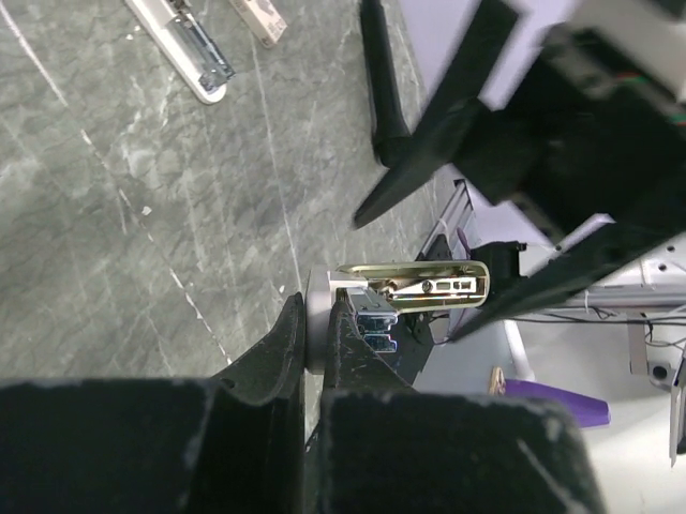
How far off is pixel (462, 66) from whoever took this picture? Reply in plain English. 19.1 centimeters, roughly.
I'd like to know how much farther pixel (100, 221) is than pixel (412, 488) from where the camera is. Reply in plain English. Approximately 23.2 centimeters.
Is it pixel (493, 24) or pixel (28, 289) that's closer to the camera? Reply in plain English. Pixel (493, 24) is closest.
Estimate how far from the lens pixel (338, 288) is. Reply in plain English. Somewhere near 16.5 centimeters.
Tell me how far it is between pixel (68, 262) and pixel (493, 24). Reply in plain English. Close to 25.6 centimeters.
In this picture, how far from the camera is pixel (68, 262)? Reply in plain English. Close to 24.4 centimeters.
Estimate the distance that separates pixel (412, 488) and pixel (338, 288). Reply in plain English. Estimated: 13.5 centimeters.
